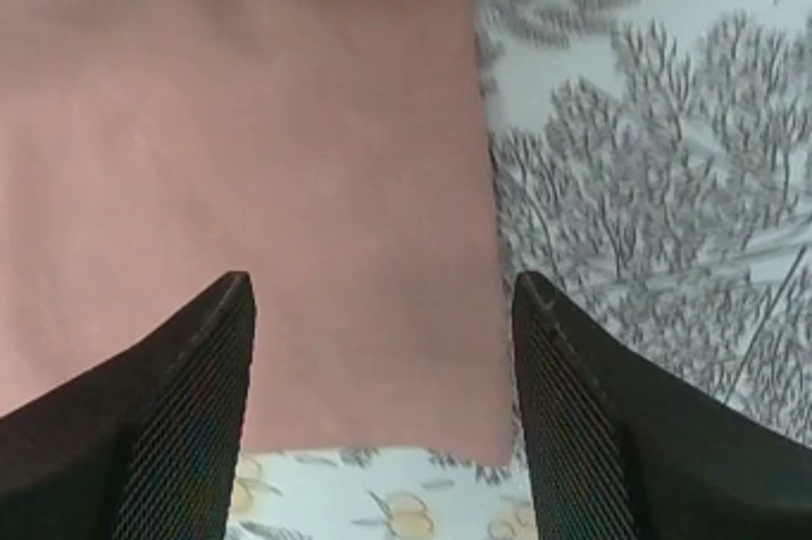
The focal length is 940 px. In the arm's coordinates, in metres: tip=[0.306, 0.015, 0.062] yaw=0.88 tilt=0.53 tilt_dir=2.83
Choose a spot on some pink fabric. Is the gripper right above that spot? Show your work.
Pink fabric: pixel (51, 8)
Where the gripper would land: (435, 178)
Offset right in the picture ~ -0.080 m
Offset up in the picture ~ 0.034 m
Picture right, in the arm's axes = (cos(yaw), sin(yaw)) = (cos(0.88), sin(0.88)) = (0.637, 0.771)
Picture up, in the arm's axes = (-sin(yaw), cos(yaw)) = (-0.771, 0.637)
Move = offset right * picture right + offset up * picture up = -0.080 * (0.637, 0.771) + 0.034 * (-0.771, 0.637) = (-0.077, -0.040) m
New position = tip + move = (0.306, 0.015) + (-0.077, -0.040) = (0.229, -0.025) m
Length of the move = sqrt((-0.077)**2 + (-0.040)**2) = 0.087 m
Lined up (within 0.02 m)? 0.087 >= 0.02, so no
